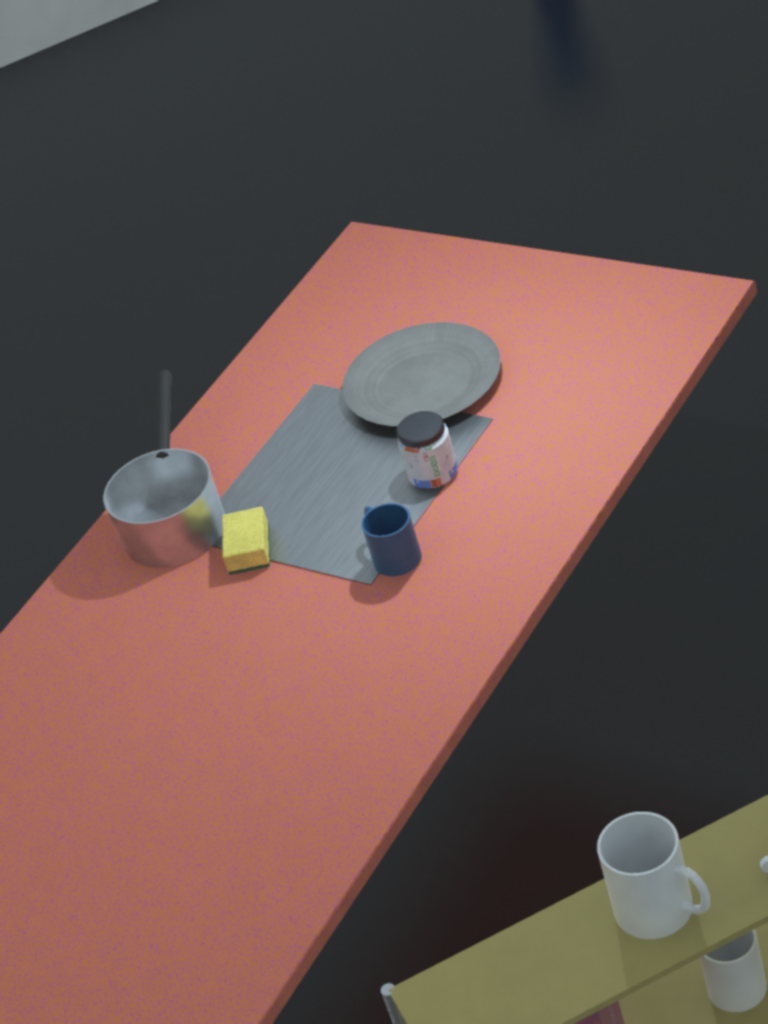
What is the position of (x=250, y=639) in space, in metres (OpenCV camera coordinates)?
(-0.195, 0.186, 3.417)

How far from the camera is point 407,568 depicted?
135.30 inches

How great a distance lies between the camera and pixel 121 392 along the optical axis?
5.23m

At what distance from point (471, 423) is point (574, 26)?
255.7cm

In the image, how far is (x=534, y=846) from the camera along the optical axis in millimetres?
3982

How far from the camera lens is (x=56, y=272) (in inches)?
222.60

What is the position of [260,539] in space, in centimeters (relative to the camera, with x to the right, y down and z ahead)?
(-18.5, 4.1, 351.3)

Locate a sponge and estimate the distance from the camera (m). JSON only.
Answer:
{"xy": [245, 540], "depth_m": 3.520}

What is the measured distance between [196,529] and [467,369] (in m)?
0.53

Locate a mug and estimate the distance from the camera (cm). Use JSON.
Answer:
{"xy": [391, 539], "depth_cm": 339.4}

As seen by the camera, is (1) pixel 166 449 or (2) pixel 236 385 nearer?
(1) pixel 166 449

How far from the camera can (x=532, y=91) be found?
576.7cm

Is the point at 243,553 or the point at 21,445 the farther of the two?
the point at 21,445

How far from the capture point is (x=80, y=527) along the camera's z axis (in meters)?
4.91

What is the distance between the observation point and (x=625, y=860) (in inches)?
104.04

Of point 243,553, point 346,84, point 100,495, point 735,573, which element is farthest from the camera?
point 346,84

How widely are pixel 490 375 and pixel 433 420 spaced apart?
0.709ft

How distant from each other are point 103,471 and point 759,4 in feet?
6.86

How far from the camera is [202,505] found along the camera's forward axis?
3.54 metres
